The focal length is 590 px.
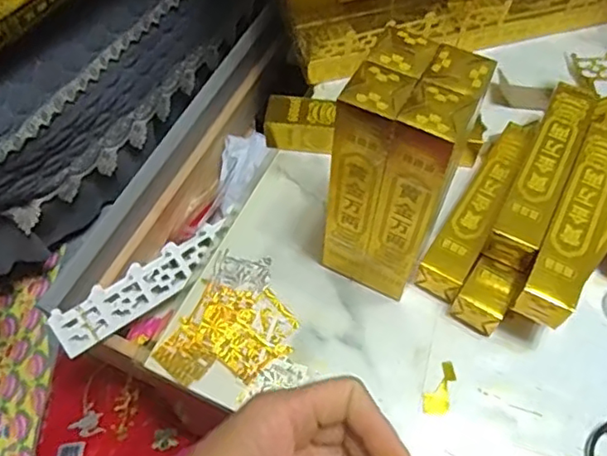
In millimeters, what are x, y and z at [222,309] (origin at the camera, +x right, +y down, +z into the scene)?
(-79, 79, 578)

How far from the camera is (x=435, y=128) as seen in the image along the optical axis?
38.4 cm

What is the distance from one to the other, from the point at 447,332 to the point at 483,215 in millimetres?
119

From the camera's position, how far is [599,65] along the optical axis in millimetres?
732

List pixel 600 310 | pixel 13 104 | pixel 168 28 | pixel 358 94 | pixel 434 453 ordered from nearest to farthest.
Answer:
1. pixel 358 94
2. pixel 434 453
3. pixel 600 310
4. pixel 13 104
5. pixel 168 28

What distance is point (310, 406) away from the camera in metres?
0.27

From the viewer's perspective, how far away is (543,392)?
521 millimetres

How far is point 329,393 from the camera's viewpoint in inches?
10.95

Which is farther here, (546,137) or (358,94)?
(546,137)

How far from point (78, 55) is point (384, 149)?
63.1 cm

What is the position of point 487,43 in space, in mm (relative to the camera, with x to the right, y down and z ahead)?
(227, -228, 734)

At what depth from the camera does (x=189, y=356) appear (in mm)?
553

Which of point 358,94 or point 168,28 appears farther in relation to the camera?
point 168,28

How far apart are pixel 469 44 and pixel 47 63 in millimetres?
561

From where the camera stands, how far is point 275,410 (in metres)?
0.27

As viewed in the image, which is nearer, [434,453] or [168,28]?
[434,453]

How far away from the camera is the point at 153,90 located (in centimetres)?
103.9

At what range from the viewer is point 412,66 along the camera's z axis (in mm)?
413

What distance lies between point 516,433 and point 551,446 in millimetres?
29

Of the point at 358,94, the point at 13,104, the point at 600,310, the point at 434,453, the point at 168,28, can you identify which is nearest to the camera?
the point at 358,94

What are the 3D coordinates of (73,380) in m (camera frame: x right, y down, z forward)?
(-0.337, 0.223, 0.868)

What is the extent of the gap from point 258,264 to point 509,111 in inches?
13.59

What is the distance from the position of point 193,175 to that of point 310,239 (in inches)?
10.76
